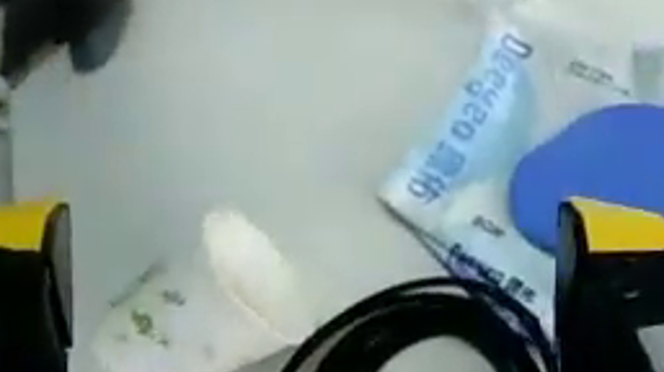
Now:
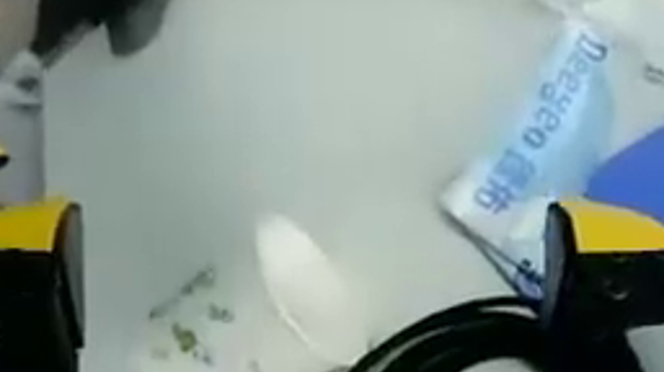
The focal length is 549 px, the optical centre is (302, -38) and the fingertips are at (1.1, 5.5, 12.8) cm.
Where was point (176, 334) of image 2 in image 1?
[134, 318]
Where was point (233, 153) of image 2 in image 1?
[189, 157]
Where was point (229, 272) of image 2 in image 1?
[180, 259]
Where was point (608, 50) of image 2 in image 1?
[533, 48]
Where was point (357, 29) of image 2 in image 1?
[302, 38]
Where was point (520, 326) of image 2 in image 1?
[455, 305]
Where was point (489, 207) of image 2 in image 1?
[422, 197]
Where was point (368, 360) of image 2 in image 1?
[314, 340]
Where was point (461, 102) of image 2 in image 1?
[397, 101]
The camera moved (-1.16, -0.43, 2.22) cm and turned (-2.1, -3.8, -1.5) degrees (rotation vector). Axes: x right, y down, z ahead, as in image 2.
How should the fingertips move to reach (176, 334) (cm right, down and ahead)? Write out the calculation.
In image 1: (134, 318)
Lens distortion: large, but it mostly cancels out here
Corrected for the turn = (134, 318) rotated by (2.1, 3.8, 1.5) degrees = (168, 280)
Disparity in y = 280 - 334 = -54 px
Pixels from centre = 280 - (-38) = 318 px
Depth = (focal length · move down - pixels from centre · move ahead) / disparity = (549 · (-0.43) - 318 · 2.22) / (-54) = (-236.07 - 705.96) / (-54) = -942.03 / (-54) = 17.4 cm
Right of the camera ≈ -4.9 cm
Down from the camera ≈ 14.6 cm
Offset = (right, down, depth) - fingertips = (-4.9, 14.6, 17.4) - (1.1, 5.5, 12.8) = (-6.0, 9.1, 4.6) cm
Is that point where the fingertips would close? no
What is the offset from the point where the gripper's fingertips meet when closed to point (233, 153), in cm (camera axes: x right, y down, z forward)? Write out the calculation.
In image 1: (189, 157)
Lens distortion: too large to triangulate
Depth by eye ≈ 32.2 cm
Right of the camera ≈ -4.2 cm
Down from the camera ≈ 11.8 cm
Offset = (right, down, depth) - fingertips = (-4.2, 11.8, 32.2) - (1.1, 5.5, 12.8) = (-5.3, 6.3, 19.4) cm
Is that point where the fingertips would close? no
